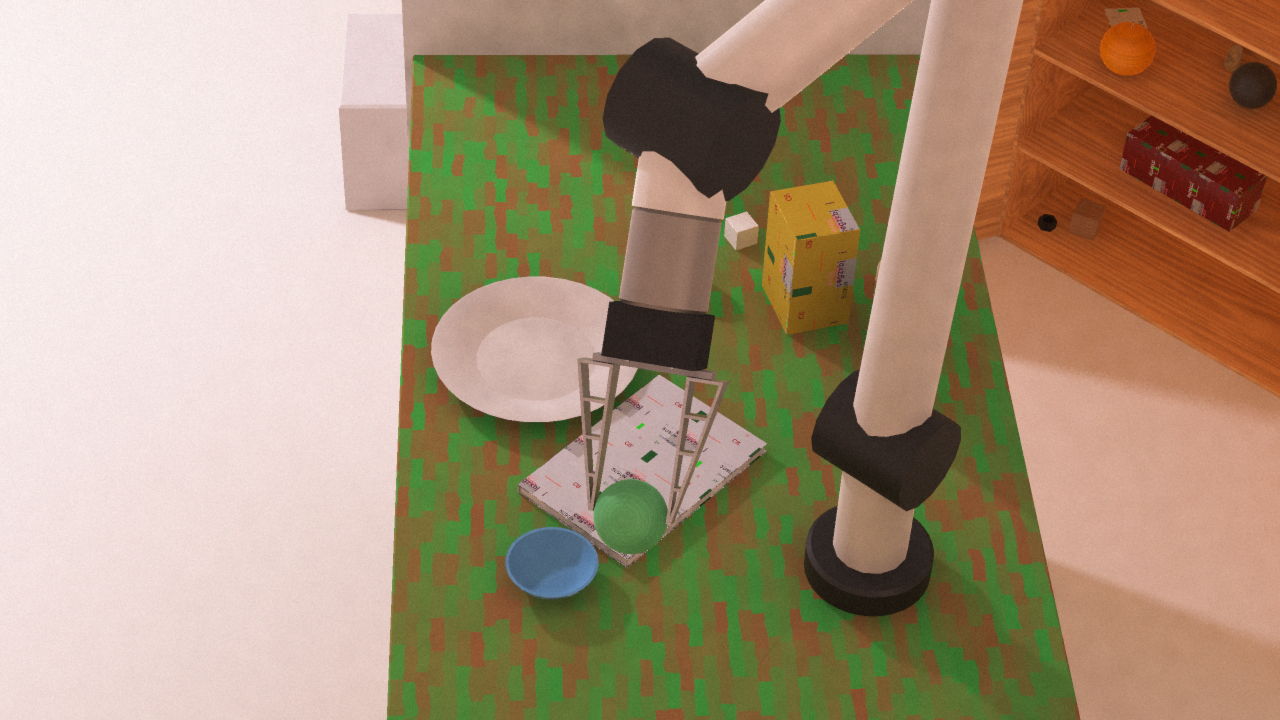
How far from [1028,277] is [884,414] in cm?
171.8

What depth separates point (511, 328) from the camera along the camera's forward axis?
247.8cm

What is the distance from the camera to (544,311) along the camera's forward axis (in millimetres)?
2494

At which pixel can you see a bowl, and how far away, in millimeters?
[551,562], 2254 millimeters

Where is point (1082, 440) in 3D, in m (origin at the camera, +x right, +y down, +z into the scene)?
(0.639, 0.116, 3.494)

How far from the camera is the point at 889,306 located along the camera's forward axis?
201.2 centimetres

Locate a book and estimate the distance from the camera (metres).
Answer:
(644, 459), 2.342 metres

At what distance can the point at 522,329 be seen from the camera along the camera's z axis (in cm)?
247.8

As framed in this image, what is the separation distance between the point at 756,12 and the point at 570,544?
0.66 m

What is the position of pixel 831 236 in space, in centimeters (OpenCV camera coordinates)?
(19.1, -12.3, 241.0)

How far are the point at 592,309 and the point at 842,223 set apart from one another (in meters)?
0.27

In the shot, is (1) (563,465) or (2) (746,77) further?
(1) (563,465)

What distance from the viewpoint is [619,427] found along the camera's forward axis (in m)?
2.37

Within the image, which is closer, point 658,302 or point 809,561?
point 658,302

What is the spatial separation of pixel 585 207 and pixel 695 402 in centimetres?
32.6

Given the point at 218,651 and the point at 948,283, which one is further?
the point at 218,651

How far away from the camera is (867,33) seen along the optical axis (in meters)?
1.78

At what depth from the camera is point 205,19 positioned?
4.15m

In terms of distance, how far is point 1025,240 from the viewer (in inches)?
149.33
